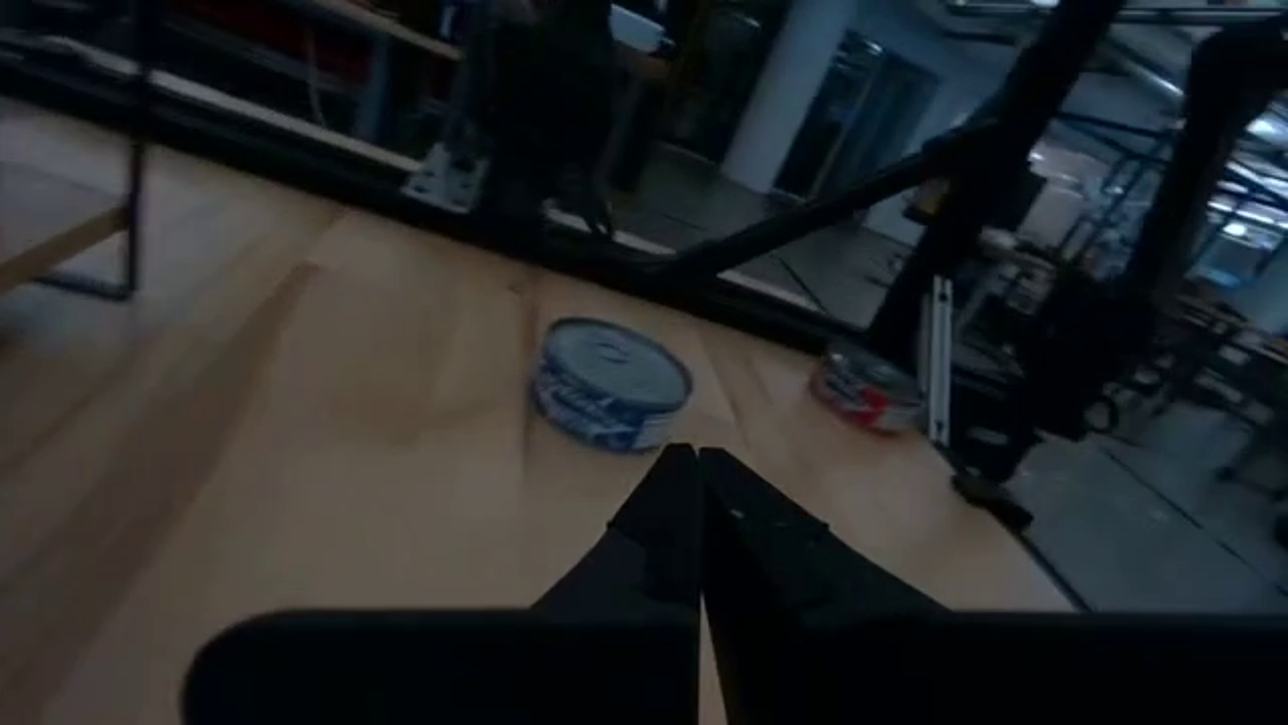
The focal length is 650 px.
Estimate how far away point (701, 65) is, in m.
5.017
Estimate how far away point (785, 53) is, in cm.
501.3
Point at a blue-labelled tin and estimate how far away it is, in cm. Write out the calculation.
Pixel: (610, 381)
Opposite edges: (541, 353), (671, 418)
Span in pixels = sqrt((671 - 541)^2 + (418 - 353)^2) = 145 px
Actual span ≈ 7.4 cm
Distance from the camera = focal length * actual span / span in pixels = 650 * 7.4 / 145 = 33.2 cm
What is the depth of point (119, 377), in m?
0.248
